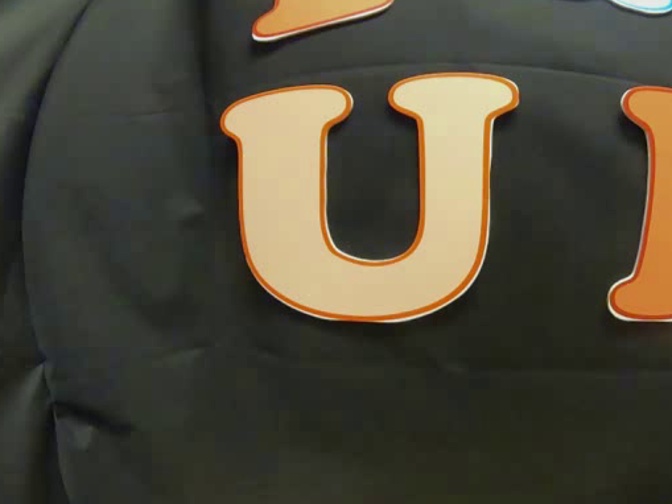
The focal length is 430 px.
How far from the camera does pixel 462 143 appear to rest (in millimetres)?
419

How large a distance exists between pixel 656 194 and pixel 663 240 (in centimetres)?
6.0

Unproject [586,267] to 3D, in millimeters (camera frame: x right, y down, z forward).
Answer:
(265, 7, 396)

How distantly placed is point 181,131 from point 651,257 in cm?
60.4

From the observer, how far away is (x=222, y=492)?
0.511 meters

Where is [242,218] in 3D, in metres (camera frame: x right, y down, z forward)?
(-0.111, -0.048, 0.494)

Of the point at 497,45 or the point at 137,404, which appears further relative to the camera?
the point at 137,404

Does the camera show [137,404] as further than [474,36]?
Yes

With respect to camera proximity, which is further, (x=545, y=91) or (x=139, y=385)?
(x=139, y=385)

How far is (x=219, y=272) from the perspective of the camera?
523 millimetres

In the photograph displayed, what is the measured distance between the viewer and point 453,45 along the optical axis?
1.379 feet

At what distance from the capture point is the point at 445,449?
458mm

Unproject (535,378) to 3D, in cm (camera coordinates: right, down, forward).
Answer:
(22.6, 15.8, 42.0)

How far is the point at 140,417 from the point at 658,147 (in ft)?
2.352

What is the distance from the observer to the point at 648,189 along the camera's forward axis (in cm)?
36.7

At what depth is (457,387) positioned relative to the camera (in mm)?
446

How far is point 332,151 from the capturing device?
463mm

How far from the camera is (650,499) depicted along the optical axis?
38.5 cm

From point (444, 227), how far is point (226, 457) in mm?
455

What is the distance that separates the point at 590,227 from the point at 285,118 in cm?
36.5

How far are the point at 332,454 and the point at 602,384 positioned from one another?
14.38 inches
